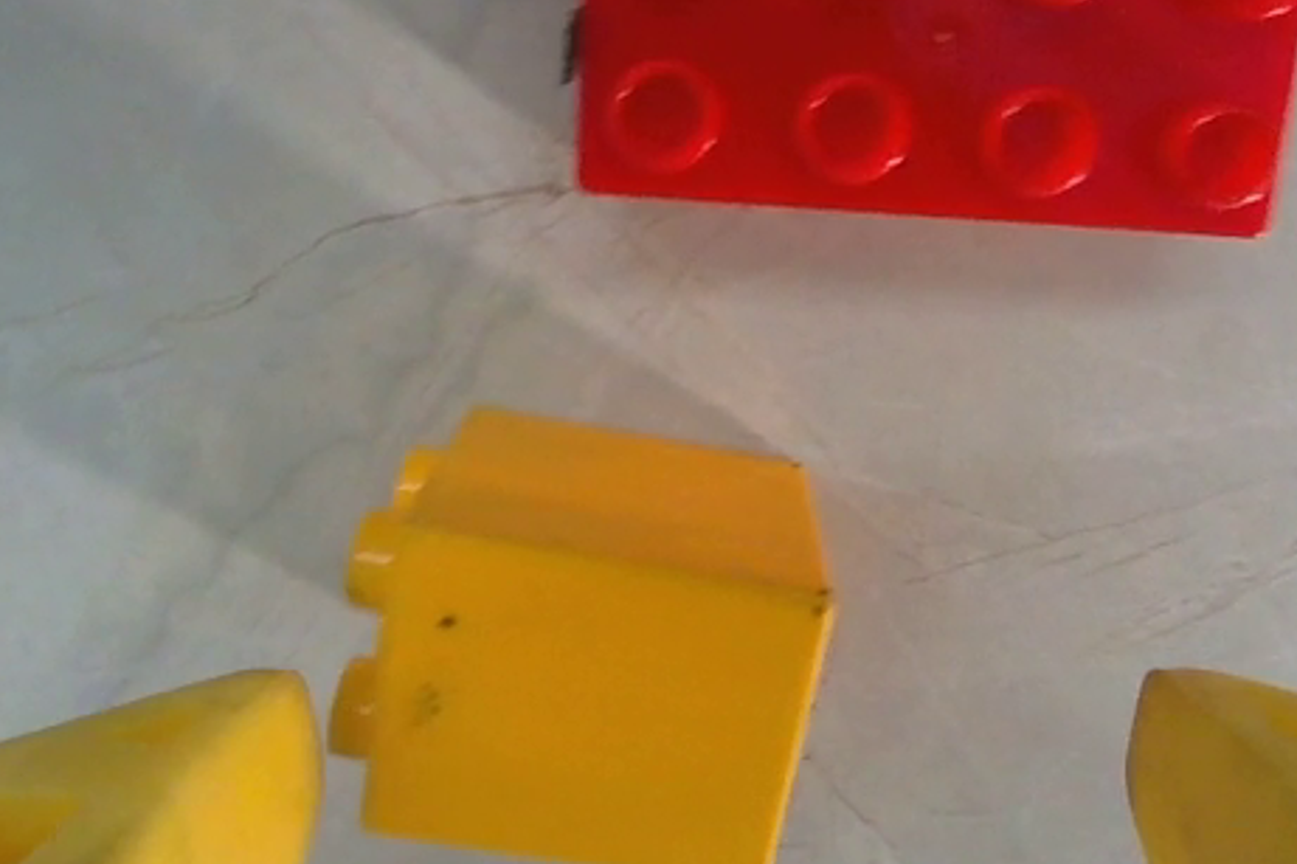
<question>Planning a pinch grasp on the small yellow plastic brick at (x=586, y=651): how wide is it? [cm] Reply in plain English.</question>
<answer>Probably around 3.9 centimetres.</answer>
